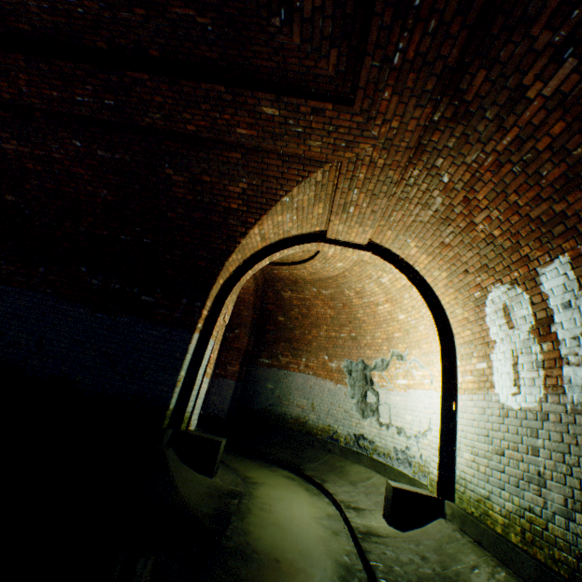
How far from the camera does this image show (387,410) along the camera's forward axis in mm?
7131

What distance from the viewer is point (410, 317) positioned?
6.65m

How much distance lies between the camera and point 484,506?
150 inches

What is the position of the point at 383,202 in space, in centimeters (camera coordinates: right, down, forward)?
(143, -137, 466)

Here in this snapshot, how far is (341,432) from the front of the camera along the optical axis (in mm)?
8103

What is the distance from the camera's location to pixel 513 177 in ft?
10.7

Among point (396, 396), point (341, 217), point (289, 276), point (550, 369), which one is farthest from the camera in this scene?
point (289, 276)

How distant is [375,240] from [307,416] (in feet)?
18.7

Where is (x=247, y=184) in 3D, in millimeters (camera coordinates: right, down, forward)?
(-703, -1700, 4798)

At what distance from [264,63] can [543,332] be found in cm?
422

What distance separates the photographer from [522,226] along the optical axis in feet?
11.3

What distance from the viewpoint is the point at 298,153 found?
412 centimetres

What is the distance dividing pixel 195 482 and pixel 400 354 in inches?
200

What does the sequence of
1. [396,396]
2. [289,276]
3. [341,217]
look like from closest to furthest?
[341,217] → [396,396] → [289,276]

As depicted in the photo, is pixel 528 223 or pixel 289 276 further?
pixel 289 276

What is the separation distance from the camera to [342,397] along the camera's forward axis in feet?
27.8

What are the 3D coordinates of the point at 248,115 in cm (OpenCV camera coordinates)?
(-52, -217, 372)

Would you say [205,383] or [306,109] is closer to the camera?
[306,109]

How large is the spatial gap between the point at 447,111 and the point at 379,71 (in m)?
0.88

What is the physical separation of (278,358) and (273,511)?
216 inches

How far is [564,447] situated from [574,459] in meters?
0.13

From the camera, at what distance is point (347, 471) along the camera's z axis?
690 cm
